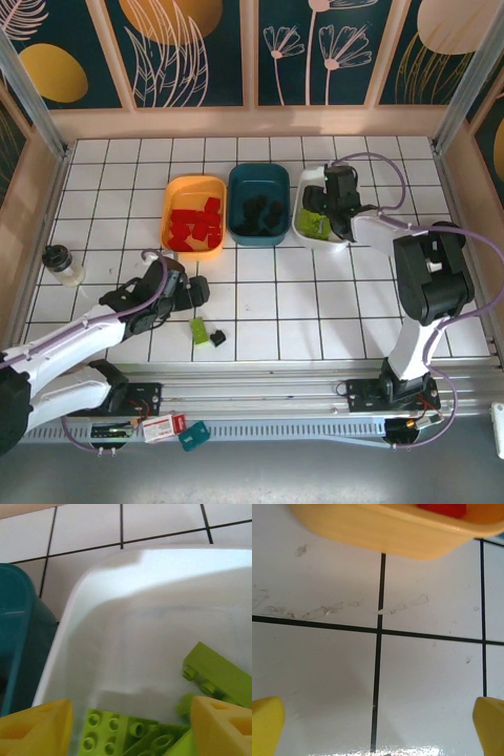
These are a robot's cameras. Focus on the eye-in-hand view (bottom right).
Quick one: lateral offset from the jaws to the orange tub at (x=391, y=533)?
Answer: It's 0.3 inches right.
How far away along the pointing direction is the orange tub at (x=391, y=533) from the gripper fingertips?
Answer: About 2.7 inches.
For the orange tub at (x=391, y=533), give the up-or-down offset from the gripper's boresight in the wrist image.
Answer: Go 2.7 inches up.
